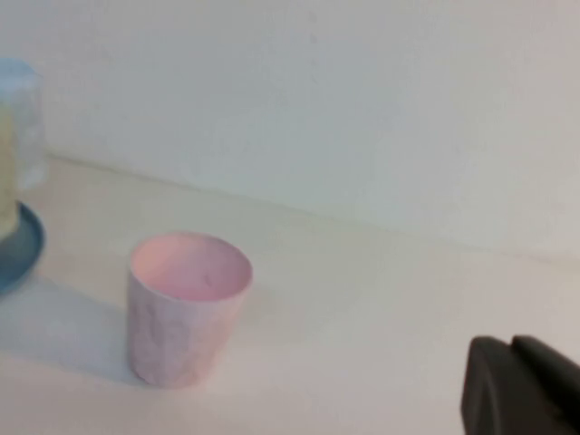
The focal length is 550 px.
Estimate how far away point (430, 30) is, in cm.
48.5
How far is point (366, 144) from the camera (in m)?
0.55
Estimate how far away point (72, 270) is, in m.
0.43
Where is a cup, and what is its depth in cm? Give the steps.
Position in the image: (190, 278)
Endpoints: (189, 233), (189, 384)
Apparent size = 384 - 233 = 151 px
True size ≈ 9.8 cm
Depth = focal length · true size / apparent size = 550 · 9.8 / 151 = 35.7 cm
